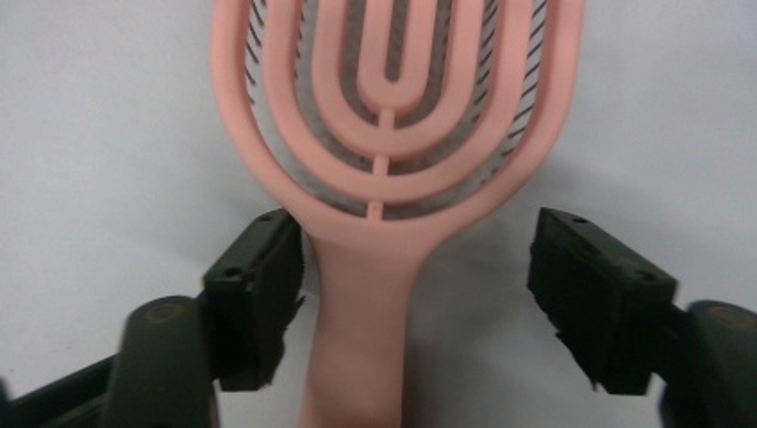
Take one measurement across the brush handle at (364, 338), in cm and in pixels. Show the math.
Physical size: about 1.8 cm
Endpoints: (314, 334), (405, 342)
Size in the image = sqrt((405 - 314)^2 + (342 - 334)^2) = 91 px
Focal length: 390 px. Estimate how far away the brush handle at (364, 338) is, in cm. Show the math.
Depth = focal length * physical size / size in the image = 390 * 1.8 / 91 = 7.7 cm
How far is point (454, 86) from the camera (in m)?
0.080
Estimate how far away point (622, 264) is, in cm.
6.6
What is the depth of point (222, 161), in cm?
10.8
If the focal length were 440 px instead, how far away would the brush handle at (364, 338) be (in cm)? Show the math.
Depth = focal length * physical size / size in the image = 440 * 1.8 / 91 = 8.7 cm
